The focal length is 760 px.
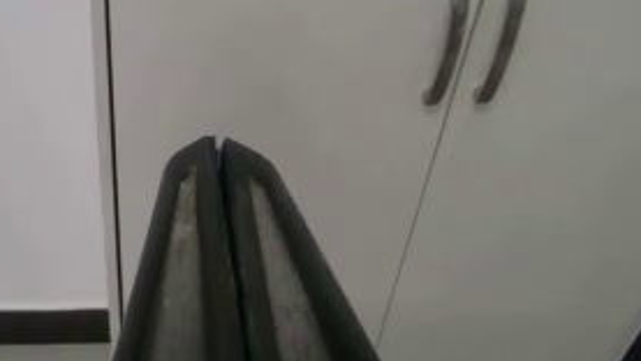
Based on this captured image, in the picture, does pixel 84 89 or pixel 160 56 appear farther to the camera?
pixel 84 89

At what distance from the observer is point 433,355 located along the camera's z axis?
80.9cm

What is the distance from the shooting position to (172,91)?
1.713ft

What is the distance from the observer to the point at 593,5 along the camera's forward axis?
0.569 m

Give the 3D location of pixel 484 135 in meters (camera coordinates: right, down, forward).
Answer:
(0.121, -0.035, 0.626)

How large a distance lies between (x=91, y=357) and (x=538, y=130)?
2.461 ft

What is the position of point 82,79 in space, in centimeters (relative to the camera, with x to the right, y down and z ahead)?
(-27.1, -11.6, 83.2)

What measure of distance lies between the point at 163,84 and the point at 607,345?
0.561 m

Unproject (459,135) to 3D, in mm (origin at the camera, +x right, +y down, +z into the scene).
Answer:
(101, -34, 620)

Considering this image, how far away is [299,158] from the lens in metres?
0.594

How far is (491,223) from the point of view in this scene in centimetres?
69.4

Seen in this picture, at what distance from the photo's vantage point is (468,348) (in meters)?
0.809

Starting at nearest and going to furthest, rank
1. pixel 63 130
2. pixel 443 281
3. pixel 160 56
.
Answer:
1. pixel 160 56
2. pixel 443 281
3. pixel 63 130

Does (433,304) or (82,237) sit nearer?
(433,304)

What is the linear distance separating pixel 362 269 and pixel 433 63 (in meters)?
0.213

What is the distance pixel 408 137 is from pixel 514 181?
4.36 inches

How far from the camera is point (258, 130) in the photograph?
0.565 metres

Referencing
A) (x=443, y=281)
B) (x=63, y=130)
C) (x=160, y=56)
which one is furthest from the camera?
(x=63, y=130)

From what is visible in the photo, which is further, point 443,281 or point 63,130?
point 63,130

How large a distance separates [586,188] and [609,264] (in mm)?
108

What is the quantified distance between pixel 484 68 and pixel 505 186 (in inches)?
4.90

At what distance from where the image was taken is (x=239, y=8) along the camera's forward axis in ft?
1.626

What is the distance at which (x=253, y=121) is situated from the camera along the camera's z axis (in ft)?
1.835
